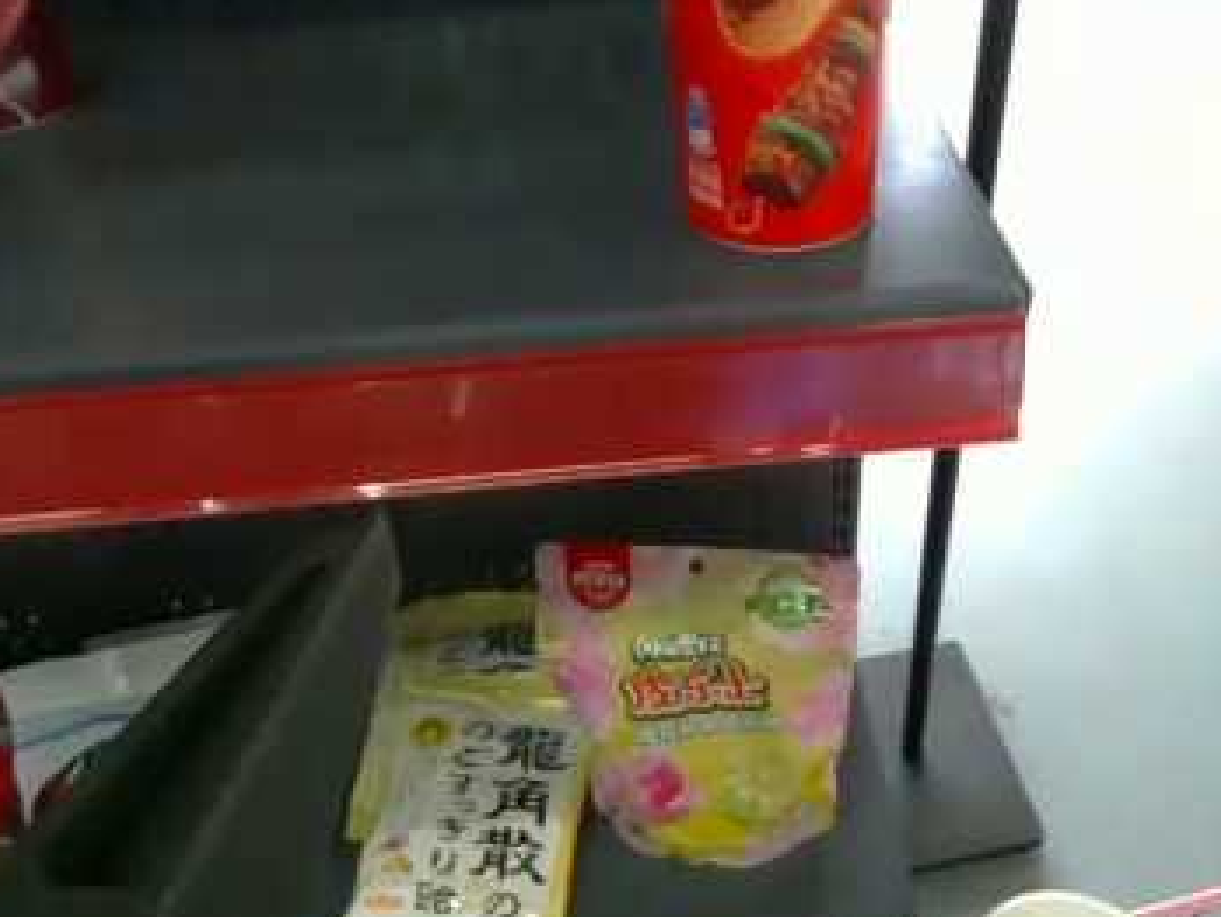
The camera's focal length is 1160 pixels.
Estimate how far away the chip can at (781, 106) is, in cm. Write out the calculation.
True span: about 6.1 cm
Edges: (676, 106), (879, 106)
Span in pixels = 879 - 676 = 203 px
Distance from the camera = focal length * true span / span in pixels = 1160 * 6.1 / 203 = 34.9 cm
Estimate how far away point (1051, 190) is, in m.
2.34
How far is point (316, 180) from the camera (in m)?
0.42
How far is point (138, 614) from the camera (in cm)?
79.9
